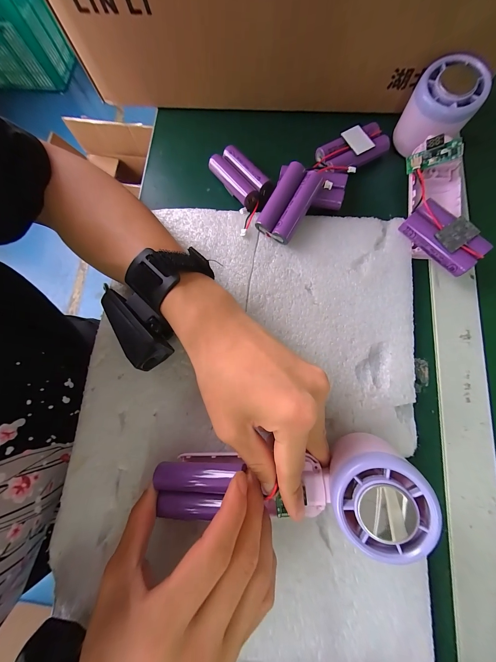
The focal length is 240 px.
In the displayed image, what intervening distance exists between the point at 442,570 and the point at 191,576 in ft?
0.63

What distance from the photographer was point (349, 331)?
21.4 cm

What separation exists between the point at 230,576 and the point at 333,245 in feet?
0.82

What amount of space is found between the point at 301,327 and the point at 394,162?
211 mm

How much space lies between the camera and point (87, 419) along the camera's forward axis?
20.7 centimetres

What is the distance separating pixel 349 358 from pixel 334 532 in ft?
0.44

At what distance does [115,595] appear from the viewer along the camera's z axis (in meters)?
0.13

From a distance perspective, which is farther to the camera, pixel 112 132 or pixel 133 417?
pixel 112 132

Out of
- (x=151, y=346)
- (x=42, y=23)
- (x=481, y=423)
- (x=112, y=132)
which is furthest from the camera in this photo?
(x=42, y=23)

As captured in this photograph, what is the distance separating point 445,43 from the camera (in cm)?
22.1

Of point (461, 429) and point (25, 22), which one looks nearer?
point (461, 429)

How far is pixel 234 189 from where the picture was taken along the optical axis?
25.0cm

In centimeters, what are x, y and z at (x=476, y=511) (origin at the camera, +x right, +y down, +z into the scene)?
(17.8, 14.1, 18.9)

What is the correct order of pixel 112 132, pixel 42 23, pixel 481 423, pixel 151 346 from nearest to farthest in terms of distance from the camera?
pixel 151 346
pixel 481 423
pixel 112 132
pixel 42 23

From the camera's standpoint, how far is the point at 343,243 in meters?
0.23

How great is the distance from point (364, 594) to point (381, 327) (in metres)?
0.20

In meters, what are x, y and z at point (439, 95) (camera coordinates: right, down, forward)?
(0.167, -0.205, 0.211)

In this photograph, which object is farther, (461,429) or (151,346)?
(461,429)

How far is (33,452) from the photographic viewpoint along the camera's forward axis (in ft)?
0.66

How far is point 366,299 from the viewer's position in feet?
0.71

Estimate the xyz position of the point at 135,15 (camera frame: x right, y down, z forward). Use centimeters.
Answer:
(-9.6, -27.1, 20.8)

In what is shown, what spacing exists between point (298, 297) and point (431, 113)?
0.679 ft

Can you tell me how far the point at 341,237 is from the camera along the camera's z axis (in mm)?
233
